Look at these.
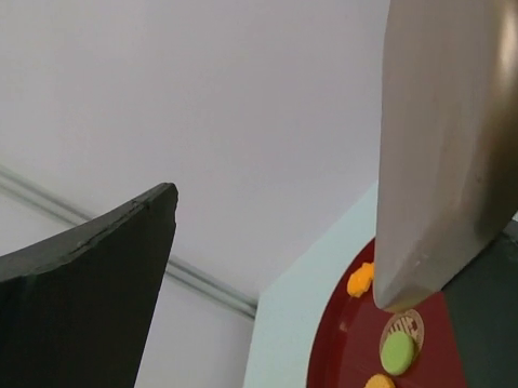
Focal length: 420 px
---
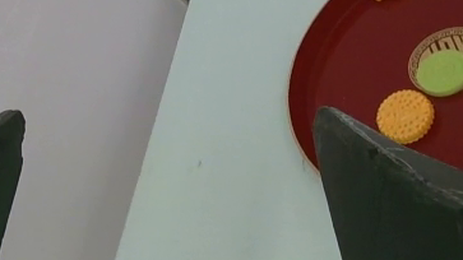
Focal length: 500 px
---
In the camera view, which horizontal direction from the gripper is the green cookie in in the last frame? right
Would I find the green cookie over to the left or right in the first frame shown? right
